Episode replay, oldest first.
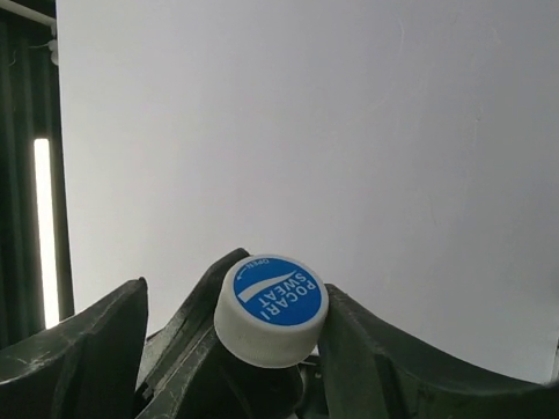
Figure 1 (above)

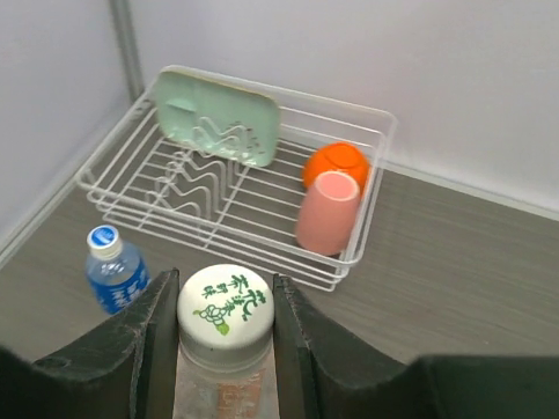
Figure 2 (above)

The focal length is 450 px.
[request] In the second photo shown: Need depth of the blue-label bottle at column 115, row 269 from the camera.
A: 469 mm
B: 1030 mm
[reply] A
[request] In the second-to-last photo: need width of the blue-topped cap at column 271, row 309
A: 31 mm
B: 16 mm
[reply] A
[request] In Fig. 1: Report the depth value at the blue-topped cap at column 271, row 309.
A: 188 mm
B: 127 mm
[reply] B
